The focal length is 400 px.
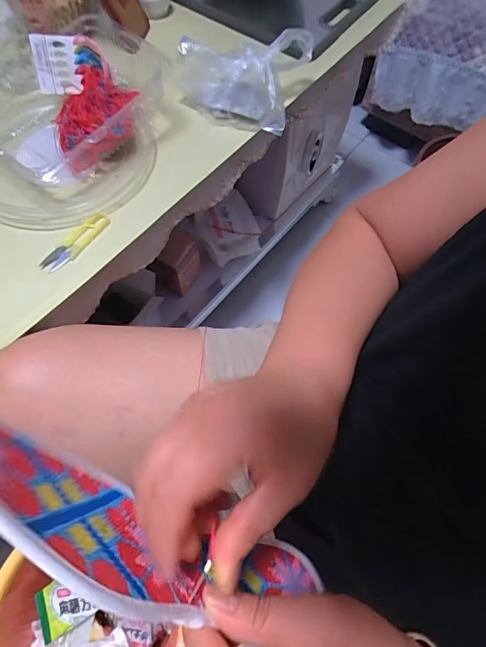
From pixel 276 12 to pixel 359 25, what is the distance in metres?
0.187

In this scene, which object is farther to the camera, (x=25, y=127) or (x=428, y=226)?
(x=25, y=127)

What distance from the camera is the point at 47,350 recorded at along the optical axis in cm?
37.2

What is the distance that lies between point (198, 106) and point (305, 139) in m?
0.311

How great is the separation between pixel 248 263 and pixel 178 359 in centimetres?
54.9

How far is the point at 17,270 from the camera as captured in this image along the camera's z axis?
18.03 inches

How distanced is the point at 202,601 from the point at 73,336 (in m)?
0.276

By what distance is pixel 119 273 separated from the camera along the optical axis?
491 millimetres

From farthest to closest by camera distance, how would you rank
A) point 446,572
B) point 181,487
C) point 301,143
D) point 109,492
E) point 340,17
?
point 301,143 → point 340,17 → point 446,572 → point 109,492 → point 181,487

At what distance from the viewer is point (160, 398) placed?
0.377 metres

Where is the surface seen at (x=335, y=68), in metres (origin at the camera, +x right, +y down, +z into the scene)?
(0.150, -0.414, 0.656)

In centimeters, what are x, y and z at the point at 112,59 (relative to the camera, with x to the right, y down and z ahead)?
(-19.5, -39.6, 60.5)

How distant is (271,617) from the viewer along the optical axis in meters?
0.188

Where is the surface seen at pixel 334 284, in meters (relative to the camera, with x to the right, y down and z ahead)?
(0.069, -0.029, 0.307)

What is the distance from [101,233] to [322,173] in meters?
0.708

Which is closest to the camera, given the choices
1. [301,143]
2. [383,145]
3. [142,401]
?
[142,401]

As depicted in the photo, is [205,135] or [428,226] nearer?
[428,226]

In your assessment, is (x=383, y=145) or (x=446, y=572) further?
(x=383, y=145)

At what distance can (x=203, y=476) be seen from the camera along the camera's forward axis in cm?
16.8

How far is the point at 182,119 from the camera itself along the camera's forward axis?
56.2cm

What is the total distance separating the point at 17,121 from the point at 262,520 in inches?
22.85

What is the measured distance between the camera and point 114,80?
527mm

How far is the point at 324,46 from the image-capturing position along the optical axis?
0.641 meters
